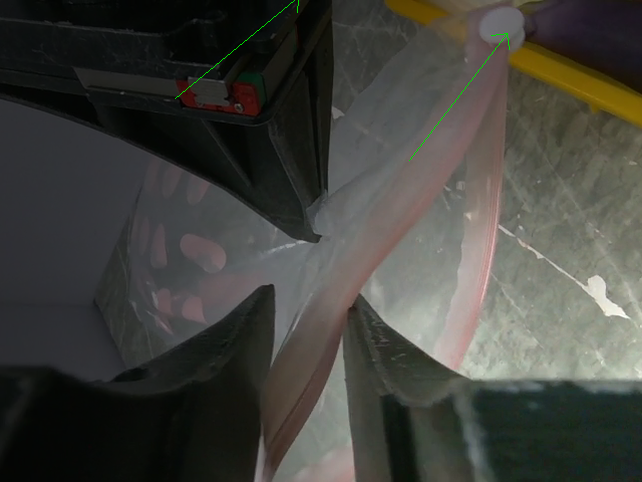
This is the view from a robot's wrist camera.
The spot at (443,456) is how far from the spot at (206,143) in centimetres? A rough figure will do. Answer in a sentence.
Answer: Measured point to point, the spot at (206,143) and the spot at (443,456) are 13 centimeters apart.
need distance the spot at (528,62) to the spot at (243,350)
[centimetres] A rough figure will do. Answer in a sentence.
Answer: The spot at (528,62) and the spot at (243,350) are 27 centimeters apart.
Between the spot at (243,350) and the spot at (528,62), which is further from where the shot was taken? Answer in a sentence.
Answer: Depth comparison of the spot at (528,62) and the spot at (243,350): the farther is the spot at (528,62).
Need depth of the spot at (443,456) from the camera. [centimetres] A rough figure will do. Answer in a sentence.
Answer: The range from the camera to the spot at (443,456) is 3 centimeters.
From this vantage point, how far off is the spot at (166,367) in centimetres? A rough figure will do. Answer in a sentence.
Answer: The estimated depth of the spot at (166,367) from the camera is 8 centimeters.
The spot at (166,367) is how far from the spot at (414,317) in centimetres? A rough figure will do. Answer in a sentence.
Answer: The spot at (414,317) and the spot at (166,367) are 32 centimeters apart.
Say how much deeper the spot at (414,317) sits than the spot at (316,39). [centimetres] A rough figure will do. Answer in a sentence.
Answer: Relative to the camera, the spot at (414,317) is deeper than the spot at (316,39) by 25 centimeters.
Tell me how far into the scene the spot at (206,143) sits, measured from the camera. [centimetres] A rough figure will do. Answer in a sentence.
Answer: Relative to the camera, the spot at (206,143) sits at a depth of 15 centimeters.
